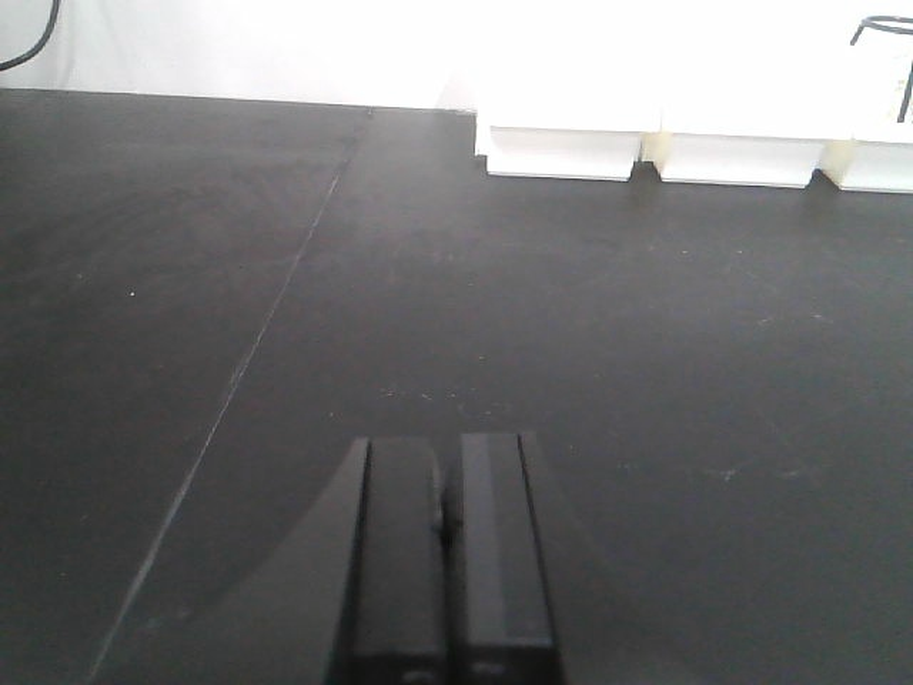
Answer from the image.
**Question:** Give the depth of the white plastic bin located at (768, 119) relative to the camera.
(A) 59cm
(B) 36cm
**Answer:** (A) 59cm

